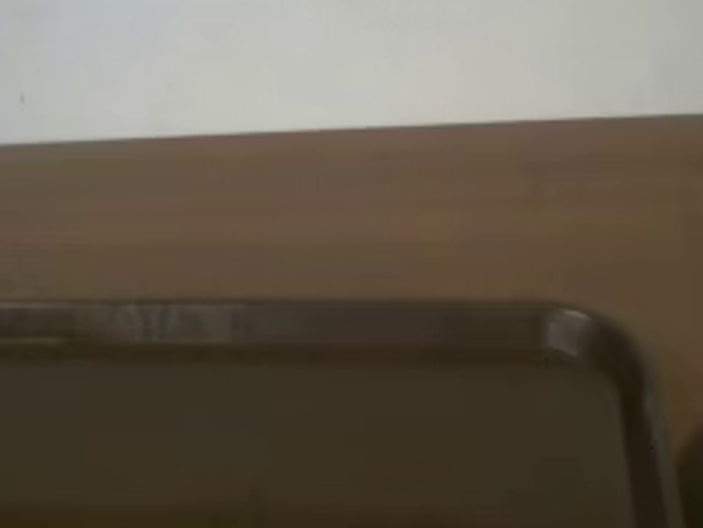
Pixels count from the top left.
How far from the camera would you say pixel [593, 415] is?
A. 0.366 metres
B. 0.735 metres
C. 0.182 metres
A.
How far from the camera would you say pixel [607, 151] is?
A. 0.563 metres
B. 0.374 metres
A.
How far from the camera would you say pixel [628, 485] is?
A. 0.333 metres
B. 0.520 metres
A.
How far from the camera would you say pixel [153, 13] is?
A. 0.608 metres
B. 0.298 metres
A.
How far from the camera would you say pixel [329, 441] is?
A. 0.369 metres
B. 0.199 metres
A.
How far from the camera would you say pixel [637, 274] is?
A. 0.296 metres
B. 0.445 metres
B.
